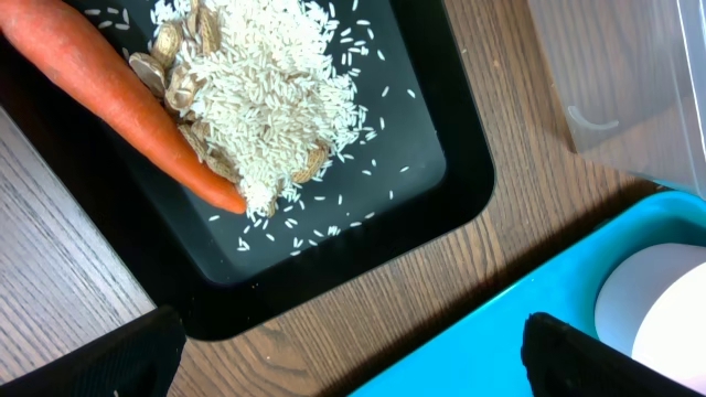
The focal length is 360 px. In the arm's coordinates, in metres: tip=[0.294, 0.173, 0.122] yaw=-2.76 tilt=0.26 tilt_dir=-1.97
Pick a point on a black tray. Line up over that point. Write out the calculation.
Black tray: pixel (228, 288)
Where the gripper would land: (315, 199)
Gap right in the image ≈ -0.054 m
Gap up in the image ≈ -0.055 m
Image right, in the arm's axes = (cos(yaw), sin(yaw)) = (cos(-2.76), sin(-2.76)) = (-0.928, -0.372)
Image up, in the arm's axes = (-sin(yaw), cos(yaw)) = (0.372, -0.928)
Move = gap right * image right + gap up * image up = -0.054 * (-0.928, -0.372) + (-0.055) * (0.372, -0.928) = (0.030, 0.071) m
Target = tip + move = (0.294, 0.173) + (0.030, 0.071) = (0.324, 0.244) m
Distance to move = sqrt(0.030^2 + 0.071^2) = 0.077 m
Already lined up (within 0.02 m)? 0.077 >= 0.02, so no
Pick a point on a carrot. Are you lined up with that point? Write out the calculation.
Carrot: pixel (45, 28)
Where the gripper would land: (315, 199)
Gap right in the image ≈ -0.111 m
Gap up in the image ≈ 0.086 m
Image right, in the arm's axes = (cos(yaw), sin(yaw)) = (cos(-2.76), sin(-2.76)) = (-0.928, -0.372)
Image up, in the arm's axes = (-sin(yaw), cos(yaw)) = (0.372, -0.928)
Move = gap right * image right + gap up * image up = -0.111 * (-0.928, -0.372) + 0.086 * (0.372, -0.928) = (0.135, -0.039) m
Target = tip + move = (0.294, 0.173) + (0.135, -0.039) = (0.429, 0.134) m
Distance to move = sqrt(0.135^2 + (-0.039)^2) = 0.141 m
Lined up (within 0.02 m)? 0.141 >= 0.02, so no
